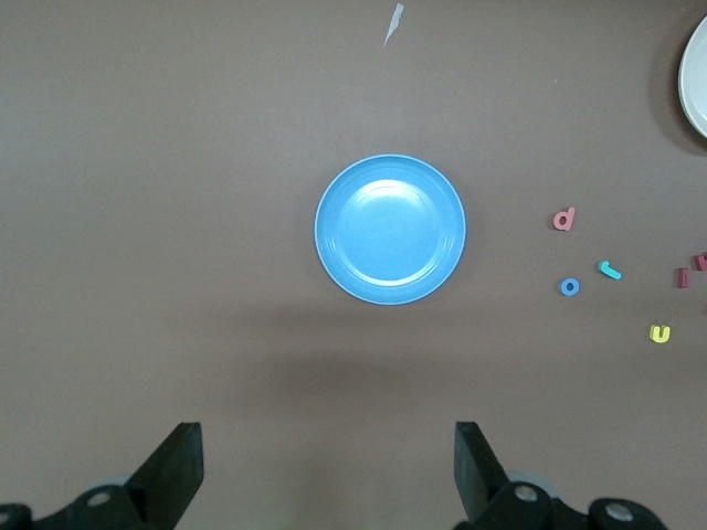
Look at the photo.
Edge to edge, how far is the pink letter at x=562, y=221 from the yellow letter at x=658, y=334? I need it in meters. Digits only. 0.188
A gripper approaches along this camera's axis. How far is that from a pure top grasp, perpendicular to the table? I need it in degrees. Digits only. 7
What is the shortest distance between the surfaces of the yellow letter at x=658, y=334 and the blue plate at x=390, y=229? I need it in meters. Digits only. 0.297
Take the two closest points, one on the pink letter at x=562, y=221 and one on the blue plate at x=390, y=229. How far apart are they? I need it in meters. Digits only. 0.126
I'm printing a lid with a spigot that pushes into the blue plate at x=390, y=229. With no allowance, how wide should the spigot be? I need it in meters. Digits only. 0.185
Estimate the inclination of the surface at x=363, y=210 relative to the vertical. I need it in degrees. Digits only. 89
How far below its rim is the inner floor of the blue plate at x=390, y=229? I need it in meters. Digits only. 0.019
